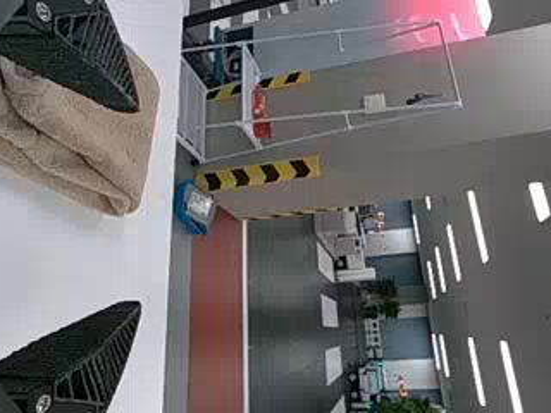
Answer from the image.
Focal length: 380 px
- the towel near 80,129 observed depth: 30.8 centimetres
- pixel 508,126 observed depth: 191.5 centimetres
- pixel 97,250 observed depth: 38.6 centimetres
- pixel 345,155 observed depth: 214.8 centimetres
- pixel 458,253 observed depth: 750.3 centimetres
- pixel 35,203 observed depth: 32.4 centimetres
